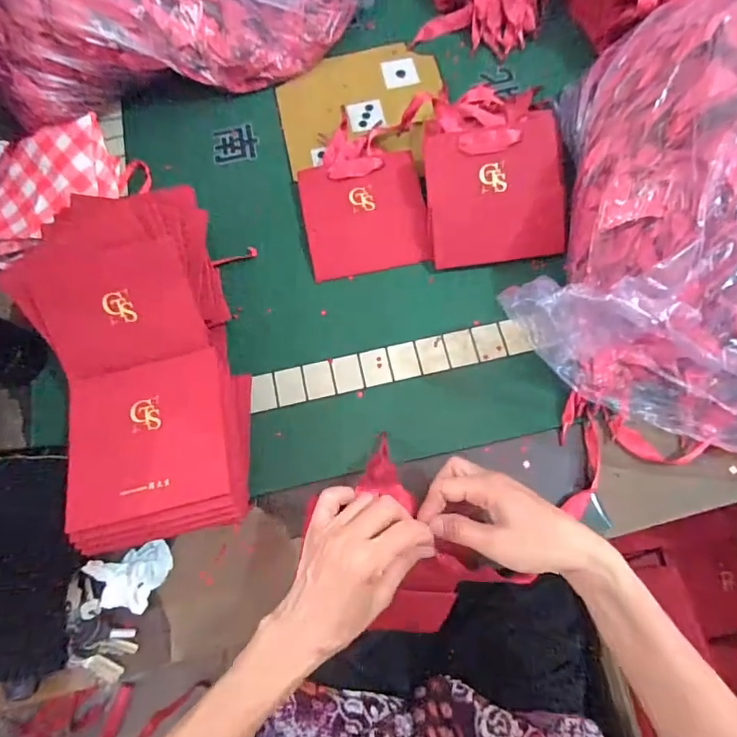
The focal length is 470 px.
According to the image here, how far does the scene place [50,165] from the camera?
0.528 m

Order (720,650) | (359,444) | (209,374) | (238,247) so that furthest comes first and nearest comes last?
(720,650) → (238,247) → (359,444) → (209,374)

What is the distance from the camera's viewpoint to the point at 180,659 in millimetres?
430

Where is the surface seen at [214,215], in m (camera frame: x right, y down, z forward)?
(-0.179, -0.179, 0.552)

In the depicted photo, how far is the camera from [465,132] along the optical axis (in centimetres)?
50.3

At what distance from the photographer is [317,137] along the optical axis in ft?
1.938

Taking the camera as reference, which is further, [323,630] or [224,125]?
[224,125]

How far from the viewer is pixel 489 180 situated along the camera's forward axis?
1.663ft

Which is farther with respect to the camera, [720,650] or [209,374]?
[720,650]

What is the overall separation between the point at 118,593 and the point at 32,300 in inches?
10.92

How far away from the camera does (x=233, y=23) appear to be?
602mm

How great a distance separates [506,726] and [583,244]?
1.508 feet

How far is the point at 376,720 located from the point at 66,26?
0.762 m

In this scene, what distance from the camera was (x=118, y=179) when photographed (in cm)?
56.1

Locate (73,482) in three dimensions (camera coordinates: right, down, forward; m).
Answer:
(-0.251, 0.097, 0.403)

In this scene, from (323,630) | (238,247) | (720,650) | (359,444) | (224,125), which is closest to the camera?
(323,630)

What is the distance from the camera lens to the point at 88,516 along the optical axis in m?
0.395

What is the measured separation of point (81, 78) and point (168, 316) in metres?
0.329

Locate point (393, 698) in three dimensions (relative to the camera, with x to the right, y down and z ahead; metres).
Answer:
(0.025, 0.321, 0.459)

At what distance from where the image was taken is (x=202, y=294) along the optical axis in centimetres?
48.7

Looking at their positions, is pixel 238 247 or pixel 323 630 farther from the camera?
pixel 238 247

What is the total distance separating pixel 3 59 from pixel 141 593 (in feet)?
1.897

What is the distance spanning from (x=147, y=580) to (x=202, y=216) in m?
0.358
